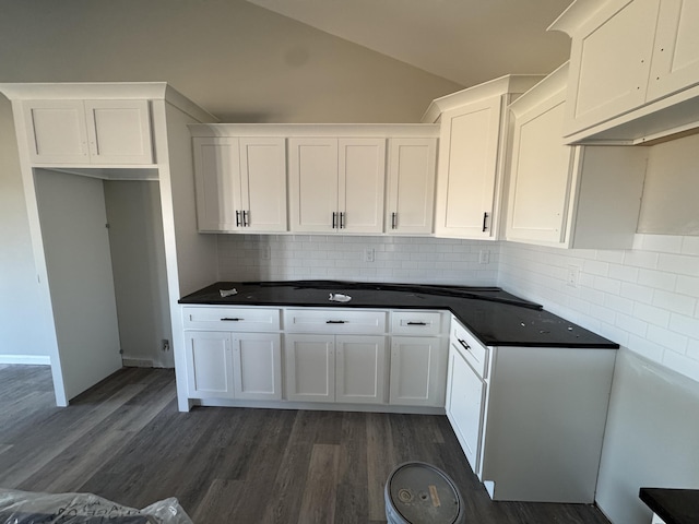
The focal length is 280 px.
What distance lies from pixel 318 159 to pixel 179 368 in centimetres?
211

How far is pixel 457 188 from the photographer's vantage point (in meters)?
2.23

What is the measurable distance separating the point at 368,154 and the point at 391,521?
7.56 feet

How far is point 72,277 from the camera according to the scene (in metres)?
2.49

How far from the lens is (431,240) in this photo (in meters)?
2.73

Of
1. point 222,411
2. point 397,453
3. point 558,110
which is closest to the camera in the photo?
point 558,110

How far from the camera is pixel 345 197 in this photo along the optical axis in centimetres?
246

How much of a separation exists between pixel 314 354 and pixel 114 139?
221 centimetres

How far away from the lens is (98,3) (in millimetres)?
2568

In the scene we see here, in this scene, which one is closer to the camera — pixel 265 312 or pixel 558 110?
pixel 558 110

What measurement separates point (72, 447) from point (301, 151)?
2763 millimetres

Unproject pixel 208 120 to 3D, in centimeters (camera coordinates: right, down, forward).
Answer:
(-131, -131, 260)

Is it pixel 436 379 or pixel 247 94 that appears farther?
pixel 247 94

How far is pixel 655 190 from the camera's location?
133 centimetres

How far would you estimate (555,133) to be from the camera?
60.1 inches

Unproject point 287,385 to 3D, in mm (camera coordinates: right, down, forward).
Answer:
(-509, 1022, 2326)

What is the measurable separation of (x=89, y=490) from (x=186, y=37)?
3.56 m

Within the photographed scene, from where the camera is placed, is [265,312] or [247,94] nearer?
[265,312]

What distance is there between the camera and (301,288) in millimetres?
2664

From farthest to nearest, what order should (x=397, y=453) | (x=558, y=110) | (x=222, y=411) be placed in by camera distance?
(x=222, y=411), (x=397, y=453), (x=558, y=110)

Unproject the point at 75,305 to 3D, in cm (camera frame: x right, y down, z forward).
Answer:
(-245, 39, 252)

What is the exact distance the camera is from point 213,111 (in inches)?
108

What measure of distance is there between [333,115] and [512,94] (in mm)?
1519
